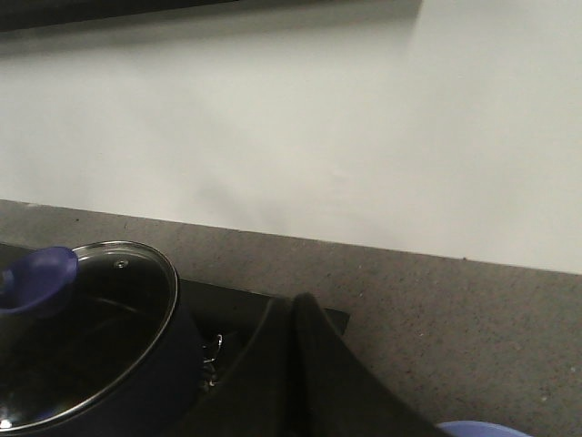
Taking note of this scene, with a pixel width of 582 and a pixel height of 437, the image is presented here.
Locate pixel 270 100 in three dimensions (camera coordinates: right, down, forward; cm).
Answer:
(-2.5, -11.1, 45.5)

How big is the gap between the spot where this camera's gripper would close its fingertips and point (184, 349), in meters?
0.25

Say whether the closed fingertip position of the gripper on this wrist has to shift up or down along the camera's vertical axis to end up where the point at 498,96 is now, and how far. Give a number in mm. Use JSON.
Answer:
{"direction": "up", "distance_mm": 124}

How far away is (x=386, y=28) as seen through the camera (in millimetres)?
369

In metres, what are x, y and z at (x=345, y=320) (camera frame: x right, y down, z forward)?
(0.052, 0.114, 0.460)

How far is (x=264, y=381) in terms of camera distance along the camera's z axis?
7.5 cm

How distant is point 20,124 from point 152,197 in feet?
0.69

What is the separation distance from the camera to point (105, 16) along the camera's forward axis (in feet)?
1.27

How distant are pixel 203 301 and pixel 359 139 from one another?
0.843 feet

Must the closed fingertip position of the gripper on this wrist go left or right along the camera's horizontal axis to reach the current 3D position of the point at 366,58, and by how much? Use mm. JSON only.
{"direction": "right", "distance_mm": 63}

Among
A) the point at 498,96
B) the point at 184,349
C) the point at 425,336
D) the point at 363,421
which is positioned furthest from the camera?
the point at 425,336

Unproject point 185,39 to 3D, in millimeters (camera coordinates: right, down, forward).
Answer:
(-108, -168, 446)

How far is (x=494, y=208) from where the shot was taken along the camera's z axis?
0.44 meters

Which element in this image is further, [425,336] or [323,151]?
[323,151]

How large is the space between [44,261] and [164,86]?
24.7 centimetres

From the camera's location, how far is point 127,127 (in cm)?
55.8

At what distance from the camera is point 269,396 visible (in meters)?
0.07

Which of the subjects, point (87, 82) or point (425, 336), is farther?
point (87, 82)

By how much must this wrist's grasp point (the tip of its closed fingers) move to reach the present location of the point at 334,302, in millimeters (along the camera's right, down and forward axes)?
(43, 71, 372)

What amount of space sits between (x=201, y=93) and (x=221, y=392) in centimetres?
44.7

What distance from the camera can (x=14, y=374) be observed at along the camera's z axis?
295 millimetres

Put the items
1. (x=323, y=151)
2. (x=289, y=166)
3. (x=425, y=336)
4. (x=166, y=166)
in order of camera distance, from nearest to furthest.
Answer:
(x=425, y=336)
(x=323, y=151)
(x=289, y=166)
(x=166, y=166)

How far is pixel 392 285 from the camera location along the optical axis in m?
0.49

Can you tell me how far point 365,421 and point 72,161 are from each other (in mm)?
677

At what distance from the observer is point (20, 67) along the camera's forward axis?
55.6 cm

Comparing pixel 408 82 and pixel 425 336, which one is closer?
pixel 408 82

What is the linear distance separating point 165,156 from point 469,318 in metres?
0.40
